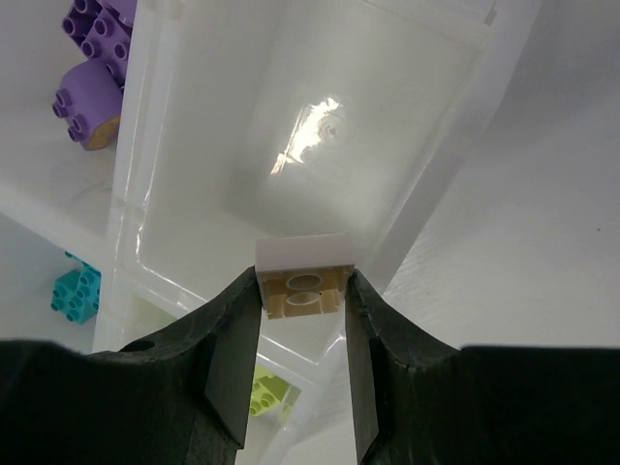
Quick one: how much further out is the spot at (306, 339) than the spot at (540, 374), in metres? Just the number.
0.145
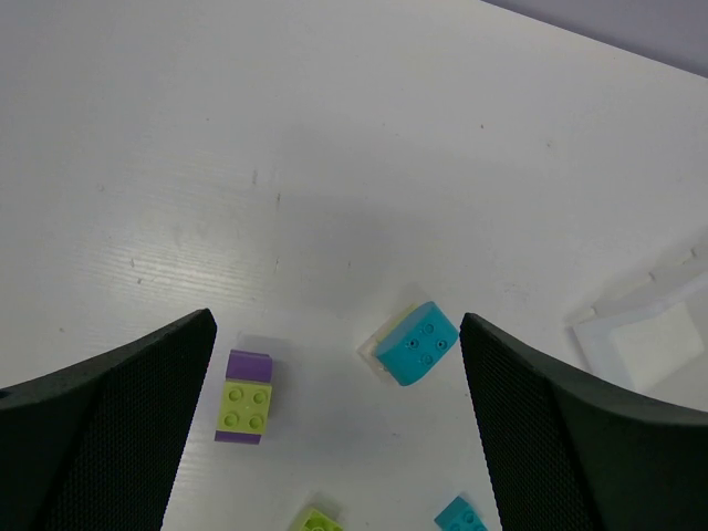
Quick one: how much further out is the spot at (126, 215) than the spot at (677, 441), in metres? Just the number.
0.301
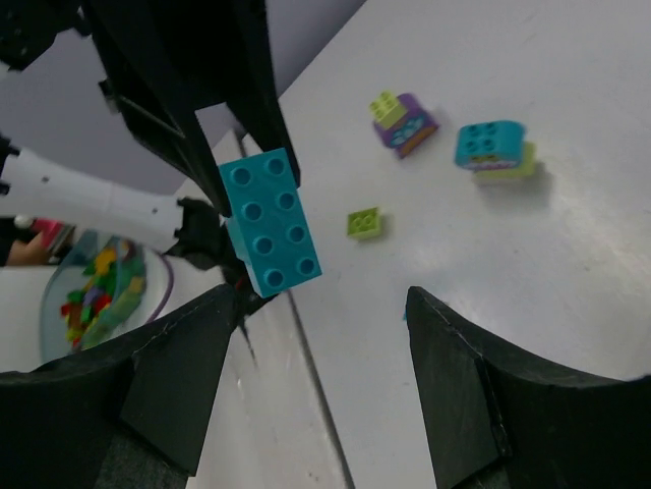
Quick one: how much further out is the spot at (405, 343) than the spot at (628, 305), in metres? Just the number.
0.119
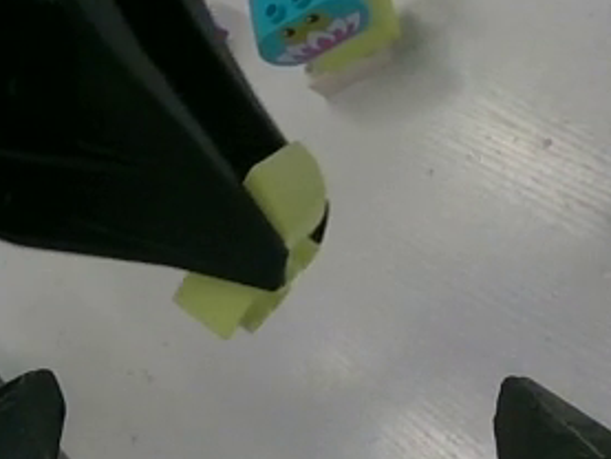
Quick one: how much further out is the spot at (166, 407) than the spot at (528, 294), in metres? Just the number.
0.120
